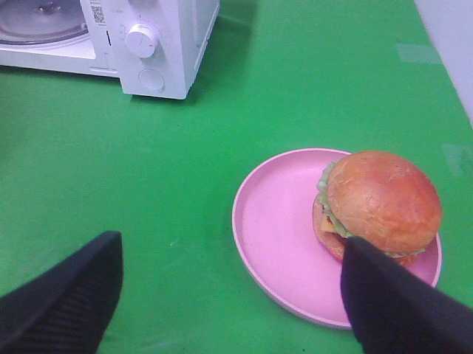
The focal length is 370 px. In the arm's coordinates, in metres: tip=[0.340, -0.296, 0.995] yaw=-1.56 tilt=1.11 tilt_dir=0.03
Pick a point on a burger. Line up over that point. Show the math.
Burger: at (375, 197)
Going straight down, the gripper lands: below the picture
Error right in the picture: about 0.115 m
Error up in the picture: about 0.131 m
Picture right, in the arm's axes = (cos(yaw), sin(yaw)) = (cos(-1.56), sin(-1.56)) = (0.011, -1.000)
Picture up, in the arm's axes = (-sin(yaw), cos(yaw)) = (1.000, 0.011)
Move = error right * picture right + error up * picture up = 0.115 * (0.011, -1.000) + 0.131 * (1.000, 0.011) = (0.132, -0.114) m
New position = tip + move = (0.340, -0.296) + (0.132, -0.114) = (0.472, -0.410) m
Distance to move = sqrt(0.132^2 + (-0.114)^2) = 0.174 m
Lined up before the move (within 0.02 m)? 0.174 >= 0.02, so no
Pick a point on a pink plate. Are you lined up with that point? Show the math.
Pink plate: at (281, 252)
Going straight down, the gripper lands: below the picture
Error right in the picture: about 0.045 m
Error up in the picture: about 0.133 m
Picture right, in the arm's axes = (cos(yaw), sin(yaw)) = (cos(-1.56), sin(-1.56)) = (0.011, -1.000)
Picture up, in the arm's axes = (-sin(yaw), cos(yaw)) = (1.000, 0.011)
Move = error right * picture right + error up * picture up = 0.045 * (0.011, -1.000) + 0.133 * (1.000, 0.011) = (0.133, -0.044) m
New position = tip + move = (0.340, -0.296) + (0.133, -0.044) = (0.473, -0.340) m
Distance to move = sqrt(0.133^2 + (-0.044)^2) = 0.140 m
Lined up (within 0.02 m)? 0.140 >= 0.02, so no
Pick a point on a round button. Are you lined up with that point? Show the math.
Round button: at (150, 77)
Going straight down, the gripper lands: below the picture
Error right in the picture: about -0.114 m
Error up in the picture: about 0.363 m
Picture right, in the arm's axes = (cos(yaw), sin(yaw)) = (cos(-1.56), sin(-1.56)) = (0.011, -1.000)
Picture up, in the arm's axes = (-sin(yaw), cos(yaw)) = (1.000, 0.011)
Move = error right * picture right + error up * picture up = -0.114 * (0.011, -1.000) + 0.363 * (1.000, 0.011) = (0.362, 0.118) m
New position = tip + move = (0.340, -0.296) + (0.362, 0.118) = (0.702, -0.178) m
Distance to move = sqrt(0.362^2 + 0.118^2) = 0.381 m
Lined up (within 0.02 m)? 0.381 >= 0.02, so no
